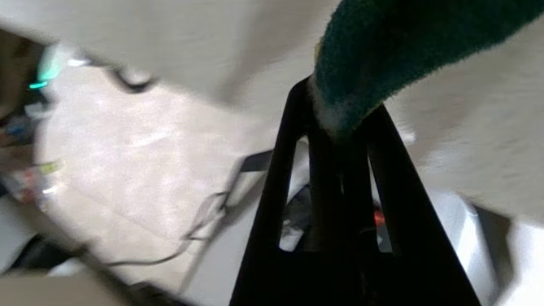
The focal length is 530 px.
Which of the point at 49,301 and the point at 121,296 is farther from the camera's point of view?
the point at 121,296

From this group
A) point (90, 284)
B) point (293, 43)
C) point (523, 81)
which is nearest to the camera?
point (523, 81)

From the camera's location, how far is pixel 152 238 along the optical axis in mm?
1572

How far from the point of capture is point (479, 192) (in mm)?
219

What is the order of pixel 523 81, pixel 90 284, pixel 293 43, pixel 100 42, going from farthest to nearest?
pixel 90 284
pixel 100 42
pixel 293 43
pixel 523 81

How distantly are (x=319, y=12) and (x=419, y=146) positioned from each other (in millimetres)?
77

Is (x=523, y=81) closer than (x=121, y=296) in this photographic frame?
Yes

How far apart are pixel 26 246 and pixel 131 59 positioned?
0.681ft

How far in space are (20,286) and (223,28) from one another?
0.214 m

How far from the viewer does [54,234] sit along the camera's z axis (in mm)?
440

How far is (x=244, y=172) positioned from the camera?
1105mm

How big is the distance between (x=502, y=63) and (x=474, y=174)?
4.7 cm

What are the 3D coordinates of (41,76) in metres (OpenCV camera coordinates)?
(-0.760, -0.256, 1.724)

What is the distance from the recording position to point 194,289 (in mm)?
1179

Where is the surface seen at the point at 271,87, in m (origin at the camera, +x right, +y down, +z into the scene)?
(-0.001, -0.034, 0.264)

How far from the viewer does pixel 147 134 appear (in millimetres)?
1508

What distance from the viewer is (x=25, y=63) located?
5.731 feet

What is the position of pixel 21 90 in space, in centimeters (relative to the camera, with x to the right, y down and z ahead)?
(-83.9, -21.1, 175.3)

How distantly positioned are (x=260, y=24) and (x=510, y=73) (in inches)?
4.72

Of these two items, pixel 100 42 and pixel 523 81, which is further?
pixel 100 42

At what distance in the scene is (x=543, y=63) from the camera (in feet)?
0.645

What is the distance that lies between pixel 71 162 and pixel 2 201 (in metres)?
1.335

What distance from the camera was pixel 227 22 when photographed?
10.66 inches
